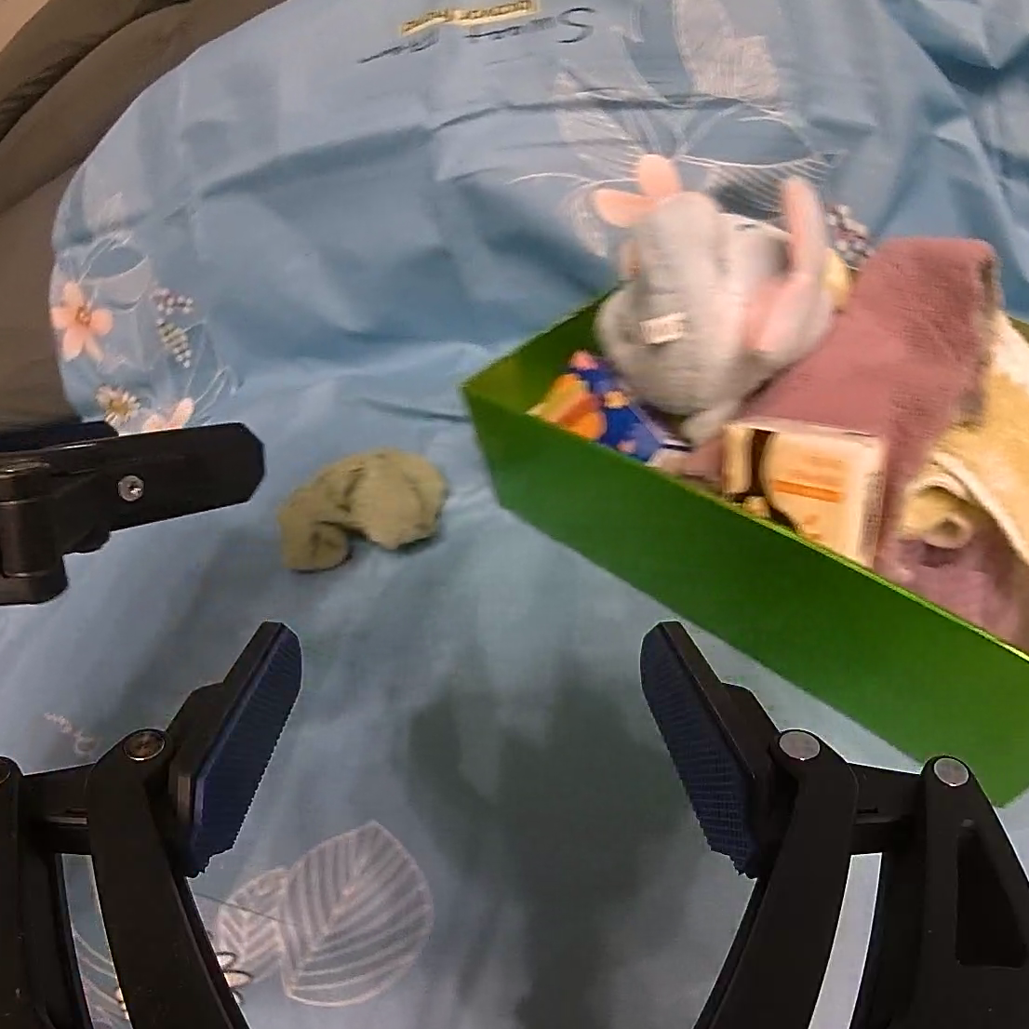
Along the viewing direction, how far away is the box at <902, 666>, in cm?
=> About 12.2 cm
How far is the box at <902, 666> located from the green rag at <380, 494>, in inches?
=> About 8.6 in
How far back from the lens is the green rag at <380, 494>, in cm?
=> About 25.9 cm
